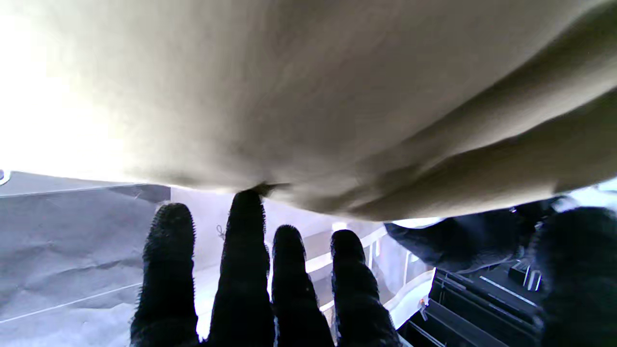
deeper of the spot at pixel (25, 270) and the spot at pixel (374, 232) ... the spot at pixel (374, 232)
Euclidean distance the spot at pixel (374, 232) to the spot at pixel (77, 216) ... 793 mm
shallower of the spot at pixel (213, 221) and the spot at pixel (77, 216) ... the spot at pixel (77, 216)
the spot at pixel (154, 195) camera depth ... 460 mm
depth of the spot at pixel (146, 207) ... 455 mm
